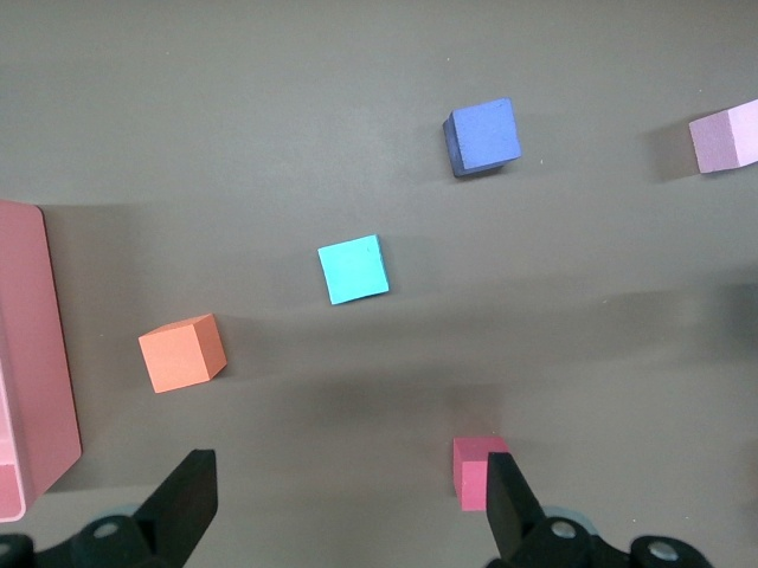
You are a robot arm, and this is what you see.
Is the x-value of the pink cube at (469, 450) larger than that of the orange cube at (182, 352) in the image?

yes

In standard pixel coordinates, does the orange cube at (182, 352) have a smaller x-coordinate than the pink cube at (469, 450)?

yes

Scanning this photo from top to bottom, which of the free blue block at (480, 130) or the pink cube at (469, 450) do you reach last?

the pink cube

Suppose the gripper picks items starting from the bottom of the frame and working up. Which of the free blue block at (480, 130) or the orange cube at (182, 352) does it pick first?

the orange cube

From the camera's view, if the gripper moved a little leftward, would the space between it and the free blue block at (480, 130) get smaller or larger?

larger

